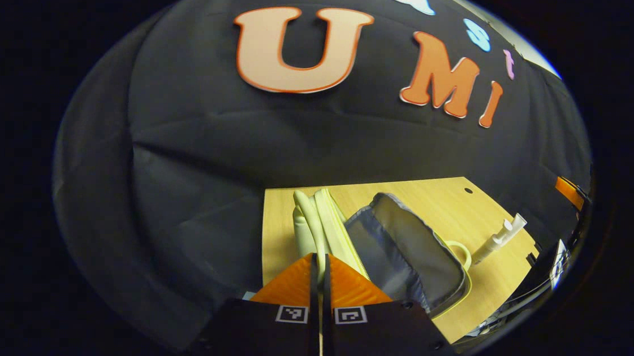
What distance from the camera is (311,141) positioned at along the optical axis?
535mm

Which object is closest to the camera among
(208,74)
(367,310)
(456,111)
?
(367,310)

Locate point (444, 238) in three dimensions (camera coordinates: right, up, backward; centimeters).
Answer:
(42.3, -22.6, -46.1)

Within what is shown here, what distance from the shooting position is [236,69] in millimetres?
339

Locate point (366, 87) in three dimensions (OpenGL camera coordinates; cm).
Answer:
(13.6, 29.1, -43.7)

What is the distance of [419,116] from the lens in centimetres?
52.2

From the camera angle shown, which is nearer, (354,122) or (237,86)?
(237,86)

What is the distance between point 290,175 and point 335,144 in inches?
7.64

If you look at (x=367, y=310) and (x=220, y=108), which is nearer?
(x=367, y=310)

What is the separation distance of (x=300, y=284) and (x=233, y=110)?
18.87 inches

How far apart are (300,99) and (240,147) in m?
0.235

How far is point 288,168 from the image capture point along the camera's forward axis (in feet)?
1.951

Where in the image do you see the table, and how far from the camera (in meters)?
(423, 203), 0.634 meters

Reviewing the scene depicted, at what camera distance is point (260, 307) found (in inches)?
2.34

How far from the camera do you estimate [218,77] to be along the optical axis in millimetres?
345

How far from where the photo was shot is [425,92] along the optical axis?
0.450 meters

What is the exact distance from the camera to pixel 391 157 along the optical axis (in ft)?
2.082

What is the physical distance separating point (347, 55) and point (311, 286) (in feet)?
1.612
